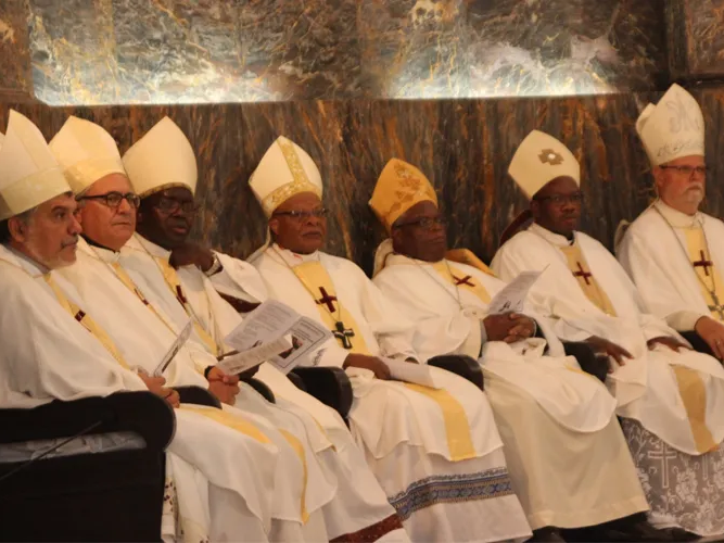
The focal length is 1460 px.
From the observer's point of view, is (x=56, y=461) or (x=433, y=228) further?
(x=433, y=228)

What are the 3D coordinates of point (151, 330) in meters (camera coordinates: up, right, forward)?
(-0.26, -0.91, 6.32)

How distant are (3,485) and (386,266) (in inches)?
136

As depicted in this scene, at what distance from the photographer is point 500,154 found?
29.6ft

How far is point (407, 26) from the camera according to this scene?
30.7 ft

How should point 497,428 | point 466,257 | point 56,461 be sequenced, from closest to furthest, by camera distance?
point 56,461 → point 497,428 → point 466,257

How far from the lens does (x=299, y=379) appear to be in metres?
6.78

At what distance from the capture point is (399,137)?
865 cm

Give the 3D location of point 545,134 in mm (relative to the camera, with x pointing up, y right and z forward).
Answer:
(825, 1102, 8729)

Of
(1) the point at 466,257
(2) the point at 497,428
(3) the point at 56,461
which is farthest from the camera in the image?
(1) the point at 466,257

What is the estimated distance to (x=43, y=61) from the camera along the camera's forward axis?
8.04 m

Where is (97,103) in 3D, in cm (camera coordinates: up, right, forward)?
(96, -151, 832)

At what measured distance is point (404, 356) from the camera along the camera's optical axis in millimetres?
7533

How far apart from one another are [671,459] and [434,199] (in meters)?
1.97

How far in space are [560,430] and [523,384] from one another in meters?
0.29

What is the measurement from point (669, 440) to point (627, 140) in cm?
263

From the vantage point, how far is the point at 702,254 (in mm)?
8669

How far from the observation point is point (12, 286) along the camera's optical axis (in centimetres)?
536

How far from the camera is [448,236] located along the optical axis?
8947 mm

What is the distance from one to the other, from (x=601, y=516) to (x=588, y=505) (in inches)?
3.3

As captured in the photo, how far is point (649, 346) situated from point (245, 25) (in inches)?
125

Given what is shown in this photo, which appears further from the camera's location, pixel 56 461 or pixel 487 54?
pixel 487 54

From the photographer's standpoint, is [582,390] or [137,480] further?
[582,390]
